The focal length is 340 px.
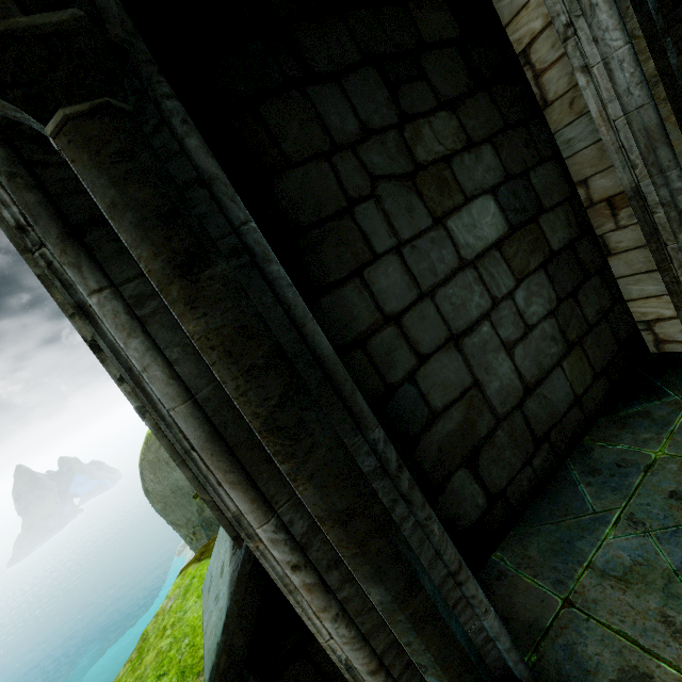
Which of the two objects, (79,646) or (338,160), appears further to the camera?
(79,646)

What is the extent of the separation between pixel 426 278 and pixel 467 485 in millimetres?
1415

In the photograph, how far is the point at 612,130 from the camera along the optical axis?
2555 millimetres

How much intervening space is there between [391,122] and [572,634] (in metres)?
3.11

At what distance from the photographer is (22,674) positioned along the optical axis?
73688mm

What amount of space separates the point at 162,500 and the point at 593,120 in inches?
263

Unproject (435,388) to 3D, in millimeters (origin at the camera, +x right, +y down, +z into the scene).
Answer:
(623, 313, 2254)

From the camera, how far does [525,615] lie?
6.27ft

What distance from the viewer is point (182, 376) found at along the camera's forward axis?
1.12m

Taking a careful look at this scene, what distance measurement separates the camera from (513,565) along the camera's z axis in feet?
7.19

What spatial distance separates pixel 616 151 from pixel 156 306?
11.0ft

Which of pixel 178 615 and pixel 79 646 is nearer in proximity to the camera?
pixel 178 615

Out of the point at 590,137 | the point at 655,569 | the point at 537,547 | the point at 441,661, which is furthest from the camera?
the point at 590,137

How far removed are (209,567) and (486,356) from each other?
7.76 ft

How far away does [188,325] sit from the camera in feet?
3.53

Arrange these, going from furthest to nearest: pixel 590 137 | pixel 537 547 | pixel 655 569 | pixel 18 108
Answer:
pixel 590 137, pixel 537 547, pixel 655 569, pixel 18 108

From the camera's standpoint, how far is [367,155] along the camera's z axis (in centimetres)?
217

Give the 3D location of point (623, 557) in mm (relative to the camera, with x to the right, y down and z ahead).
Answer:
(1576, 1208, 1899)

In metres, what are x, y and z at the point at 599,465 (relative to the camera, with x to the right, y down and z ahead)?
(1.89, 0.91, 2.49)

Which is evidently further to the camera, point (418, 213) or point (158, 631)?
point (158, 631)

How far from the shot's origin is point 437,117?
2432 millimetres

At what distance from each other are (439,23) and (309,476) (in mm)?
3207

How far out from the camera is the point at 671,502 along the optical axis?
79.4 inches
